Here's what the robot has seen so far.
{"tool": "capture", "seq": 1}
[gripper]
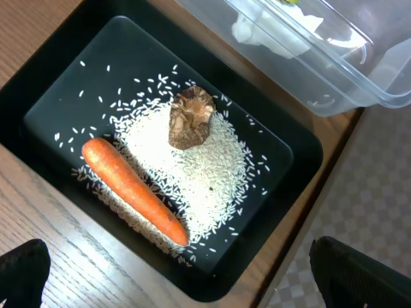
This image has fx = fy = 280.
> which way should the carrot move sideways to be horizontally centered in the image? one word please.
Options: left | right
right
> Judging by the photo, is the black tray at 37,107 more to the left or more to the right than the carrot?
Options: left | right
left
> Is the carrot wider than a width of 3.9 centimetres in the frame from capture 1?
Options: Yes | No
No
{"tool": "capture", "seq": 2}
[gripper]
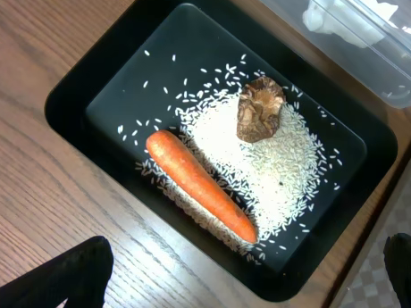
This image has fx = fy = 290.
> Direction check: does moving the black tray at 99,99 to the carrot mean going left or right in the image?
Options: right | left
right
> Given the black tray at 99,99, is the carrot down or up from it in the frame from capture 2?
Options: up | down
down
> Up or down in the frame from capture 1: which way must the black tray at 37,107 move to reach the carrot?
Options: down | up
down
